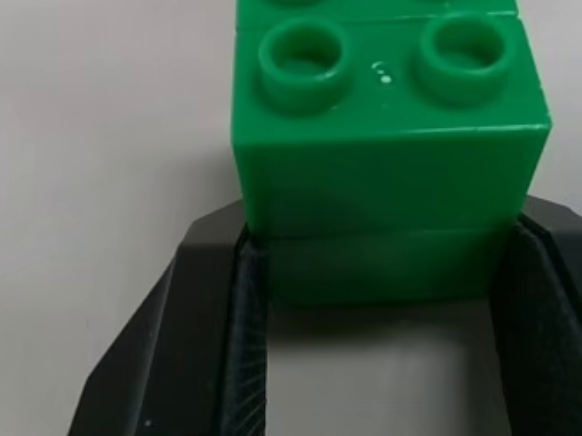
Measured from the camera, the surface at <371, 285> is 89 mm away.
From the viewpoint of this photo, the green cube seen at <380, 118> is 73 mm away.
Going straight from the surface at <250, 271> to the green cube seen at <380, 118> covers 25 mm.
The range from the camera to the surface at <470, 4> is 83 mm.
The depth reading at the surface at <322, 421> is 84 mm.
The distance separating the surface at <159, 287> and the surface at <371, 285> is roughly 26 mm.
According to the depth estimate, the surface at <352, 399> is 85 mm from the camera.
